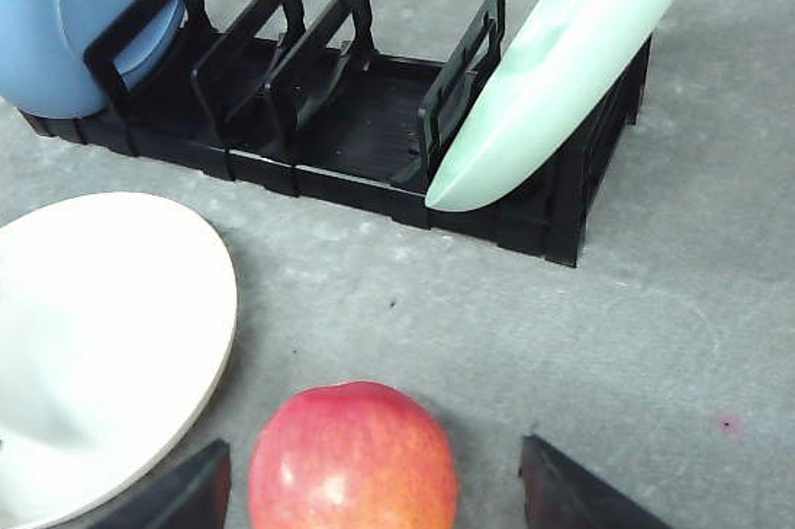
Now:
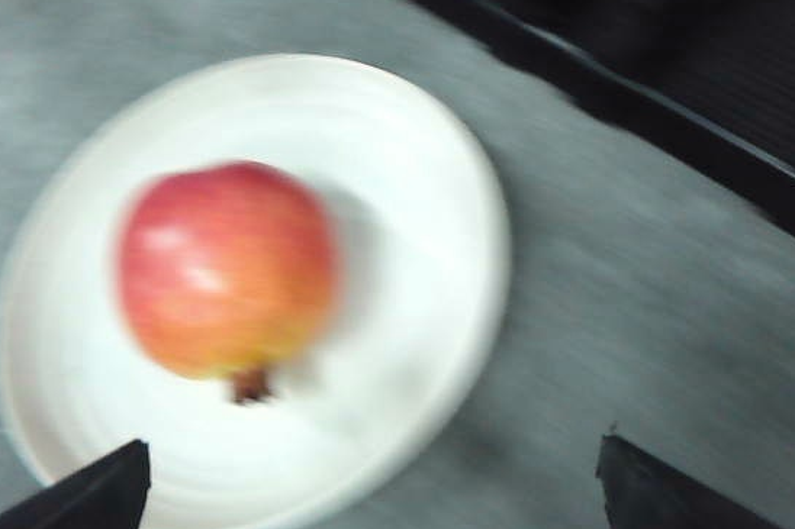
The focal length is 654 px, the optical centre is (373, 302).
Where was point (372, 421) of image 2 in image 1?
[166, 413]
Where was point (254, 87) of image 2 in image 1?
[43, 229]
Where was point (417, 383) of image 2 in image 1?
[192, 375]
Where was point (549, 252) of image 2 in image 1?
[270, 277]
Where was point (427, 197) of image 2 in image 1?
[181, 265]
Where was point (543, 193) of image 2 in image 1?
[260, 244]
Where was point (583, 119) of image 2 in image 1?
[277, 197]
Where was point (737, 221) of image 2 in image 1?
[376, 226]
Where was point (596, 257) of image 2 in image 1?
[300, 270]
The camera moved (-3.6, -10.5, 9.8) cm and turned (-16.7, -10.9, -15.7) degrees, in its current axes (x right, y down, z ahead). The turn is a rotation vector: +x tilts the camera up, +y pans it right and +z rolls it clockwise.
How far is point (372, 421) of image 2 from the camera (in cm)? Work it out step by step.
Match in image 1: (166, 413)
Lens distortion: small
Without the rotation = (166, 413) rotated by (16.7, 10.9, 15.7) degrees = (300, 181)
Disparity in y = 181 - 421 = -240 px
Pixels from centre = 181 - 302 = -121 px
Depth = (focal length · move down - pixels from centre · move ahead) / disparity = (654 · (-10.5) - (-121) · 9.8) / (-240) = (-6867 - (-1185.8)) / (-240) = -5681.2 / (-240) = 23.7 cm
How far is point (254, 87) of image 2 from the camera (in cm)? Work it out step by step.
Match in image 1: (43, 229)
Lens distortion: small
Without the rotation = (43, 229) rotated by (16.7, 10.9, 15.7) degrees = (221, -36)
Disparity in y = -36 - 87 = -123 px
Pixels from centre = -36 - 302 = -338 px
Depth = (focal length · move down - pixels from centre · move ahead) / disparity = (654 · (-10.5) - (-338) · 9.8) / (-123) = (-6867 - (-3312.4)) / (-123) = -3554.6 / (-123) = 28.9 cm
